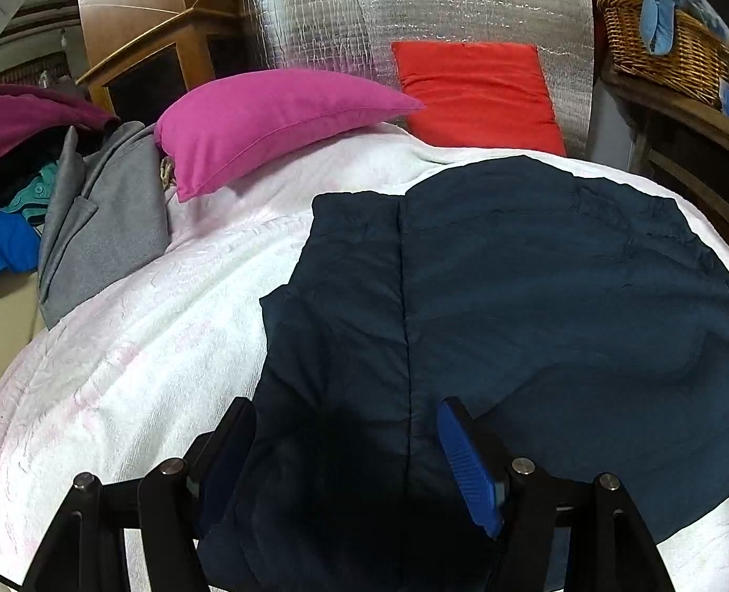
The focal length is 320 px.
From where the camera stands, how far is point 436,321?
165 millimetres

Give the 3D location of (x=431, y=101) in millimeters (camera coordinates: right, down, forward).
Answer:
(166, -467, 658)

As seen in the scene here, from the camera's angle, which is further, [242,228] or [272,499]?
[242,228]

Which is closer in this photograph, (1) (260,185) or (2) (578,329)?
(2) (578,329)

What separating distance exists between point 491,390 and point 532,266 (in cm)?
8.9

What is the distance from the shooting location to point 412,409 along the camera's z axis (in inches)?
5.12

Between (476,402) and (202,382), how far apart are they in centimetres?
19.8

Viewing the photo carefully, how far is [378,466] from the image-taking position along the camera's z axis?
111 millimetres

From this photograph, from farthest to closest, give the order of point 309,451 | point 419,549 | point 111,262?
point 111,262 → point 309,451 → point 419,549

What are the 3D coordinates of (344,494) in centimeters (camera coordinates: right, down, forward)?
(-0.7, 7.4, 10.4)

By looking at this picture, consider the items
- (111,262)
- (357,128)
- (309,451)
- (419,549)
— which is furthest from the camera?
(357,128)

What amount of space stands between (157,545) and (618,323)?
0.208 metres

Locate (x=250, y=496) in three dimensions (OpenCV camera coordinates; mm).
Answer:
(-44, 78, 103)

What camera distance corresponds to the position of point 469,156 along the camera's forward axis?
21.58 inches

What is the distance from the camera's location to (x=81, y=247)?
1.212 feet

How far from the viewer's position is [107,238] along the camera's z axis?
1.281ft

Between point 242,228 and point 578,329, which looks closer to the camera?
point 578,329

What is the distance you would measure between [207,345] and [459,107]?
721 millimetres

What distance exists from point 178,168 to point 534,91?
821 mm

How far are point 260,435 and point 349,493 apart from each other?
48 mm

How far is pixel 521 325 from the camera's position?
0.489ft

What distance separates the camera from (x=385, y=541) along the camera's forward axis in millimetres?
89

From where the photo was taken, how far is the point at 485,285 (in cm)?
17.5
